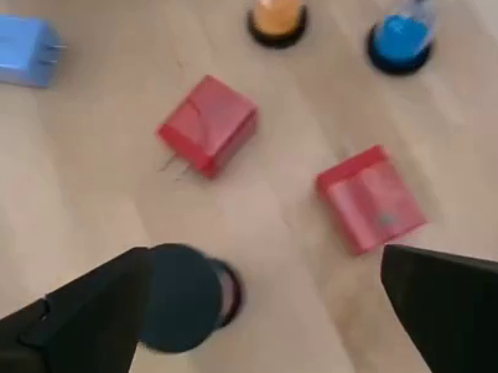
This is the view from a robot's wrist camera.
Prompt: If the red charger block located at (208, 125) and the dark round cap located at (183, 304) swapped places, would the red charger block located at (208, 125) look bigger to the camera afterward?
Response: Yes.

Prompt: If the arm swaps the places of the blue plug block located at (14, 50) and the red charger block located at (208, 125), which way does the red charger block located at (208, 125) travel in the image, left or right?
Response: Left.

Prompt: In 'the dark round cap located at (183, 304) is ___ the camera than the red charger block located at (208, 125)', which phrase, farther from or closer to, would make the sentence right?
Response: Closer to.

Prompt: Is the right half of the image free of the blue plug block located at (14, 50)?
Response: Yes.

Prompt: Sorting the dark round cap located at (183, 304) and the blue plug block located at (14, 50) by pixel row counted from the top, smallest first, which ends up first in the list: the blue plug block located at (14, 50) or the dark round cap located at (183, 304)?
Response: The blue plug block.

